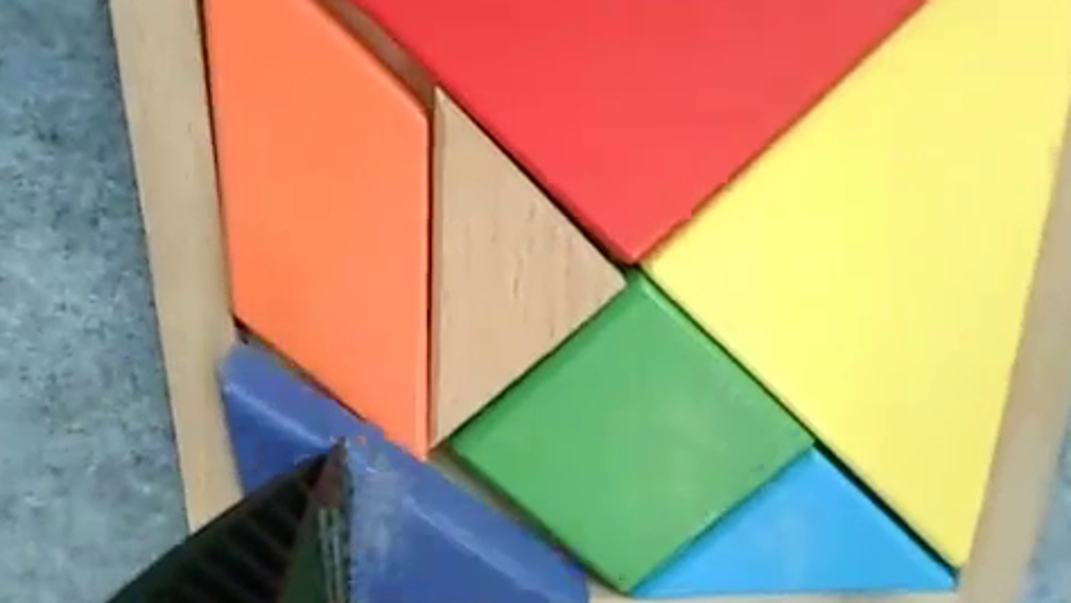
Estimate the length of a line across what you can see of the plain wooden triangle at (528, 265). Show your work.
Real size ≈ 2.3 cm
Edge pixels: (432, 265), (613, 265)
Size in pixels = 613 - 432 = 181 px
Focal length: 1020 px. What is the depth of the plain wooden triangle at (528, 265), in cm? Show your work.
Distance = focal length × real size / size in pixels = 1020 × 2.3 / 181 = 13.0 cm
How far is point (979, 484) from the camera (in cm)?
14.3
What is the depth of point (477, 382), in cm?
13.6
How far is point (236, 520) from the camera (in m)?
0.114
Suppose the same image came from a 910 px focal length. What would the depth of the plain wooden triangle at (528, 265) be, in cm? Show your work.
Distance = focal length × real size / size in pixels = 910 × 2.3 / 181 = 11.6 cm
